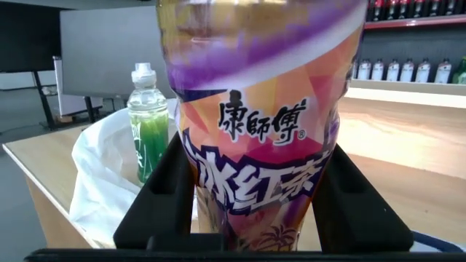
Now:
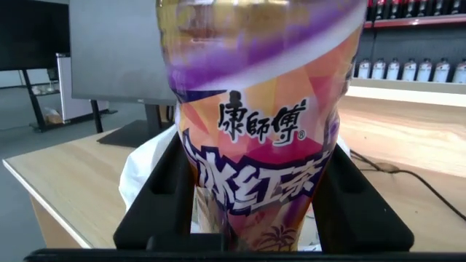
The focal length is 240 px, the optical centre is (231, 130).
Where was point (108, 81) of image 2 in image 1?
[95, 80]
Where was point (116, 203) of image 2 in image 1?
hidden
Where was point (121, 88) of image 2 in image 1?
[104, 86]
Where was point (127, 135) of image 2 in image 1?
hidden
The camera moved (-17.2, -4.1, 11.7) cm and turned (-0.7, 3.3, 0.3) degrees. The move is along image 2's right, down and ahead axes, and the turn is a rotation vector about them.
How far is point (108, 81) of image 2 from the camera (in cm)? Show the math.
Match in image 1: (95, 80)
Lens distortion: small
Corrected for the turn = (95, 80) rotated by (0.7, -3.3, -0.3) degrees = (75, 76)
Shift in x = 75 - 108 = -33 px
Pixels from centre = 75 - 231 = -156 px
Depth = (focal length * move right - pixels from centre * move ahead) / shift = (240 * (-17.2) - (-156) * 11.7) / (-33) = (-4128 - (-1825.2)) / (-33) = -2302.8 / (-33) = 69.8 cm
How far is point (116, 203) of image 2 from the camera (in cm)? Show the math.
Match in image 1: hidden, so can't triangulate
Depth by eye: about 40.9 cm
